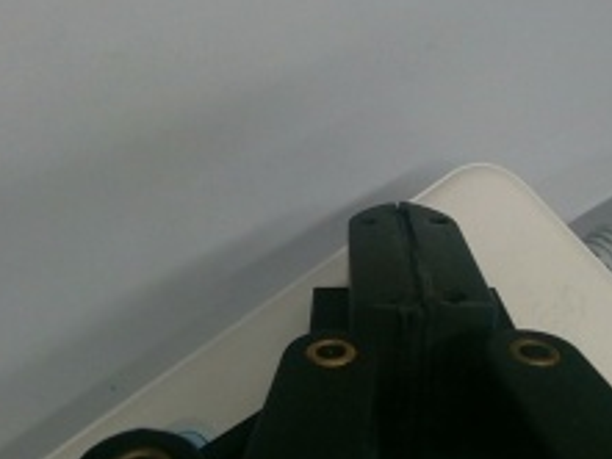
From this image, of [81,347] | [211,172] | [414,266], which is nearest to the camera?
[414,266]

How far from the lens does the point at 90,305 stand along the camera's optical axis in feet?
0.447

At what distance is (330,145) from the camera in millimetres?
160

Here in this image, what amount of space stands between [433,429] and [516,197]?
2.50 inches

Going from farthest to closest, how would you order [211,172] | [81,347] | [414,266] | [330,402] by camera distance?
[211,172]
[81,347]
[414,266]
[330,402]

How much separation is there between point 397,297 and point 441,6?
0.445 feet

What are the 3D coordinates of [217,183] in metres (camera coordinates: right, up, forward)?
(-0.022, 0.011, 0.152)

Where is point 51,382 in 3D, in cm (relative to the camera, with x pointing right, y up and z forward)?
(-5.3, -3.2, 12.9)

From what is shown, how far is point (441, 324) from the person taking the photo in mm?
78

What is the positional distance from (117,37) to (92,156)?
0.038m

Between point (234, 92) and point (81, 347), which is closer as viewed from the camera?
point (81, 347)

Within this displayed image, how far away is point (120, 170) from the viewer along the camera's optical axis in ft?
0.494

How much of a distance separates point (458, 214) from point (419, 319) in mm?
49

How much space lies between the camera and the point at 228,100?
0.162 metres

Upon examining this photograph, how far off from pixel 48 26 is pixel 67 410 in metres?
0.102

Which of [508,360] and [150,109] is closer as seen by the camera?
[508,360]

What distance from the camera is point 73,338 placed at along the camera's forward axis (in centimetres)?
13.3

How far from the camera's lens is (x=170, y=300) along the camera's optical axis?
13.9 centimetres

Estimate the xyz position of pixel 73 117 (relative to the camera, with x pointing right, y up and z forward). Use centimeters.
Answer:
(-5.8, 2.8, 15.5)

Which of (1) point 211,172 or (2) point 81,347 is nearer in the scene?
(2) point 81,347

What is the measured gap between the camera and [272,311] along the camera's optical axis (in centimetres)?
10.2

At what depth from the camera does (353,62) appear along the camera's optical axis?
172mm

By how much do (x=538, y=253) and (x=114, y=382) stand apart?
9.3cm
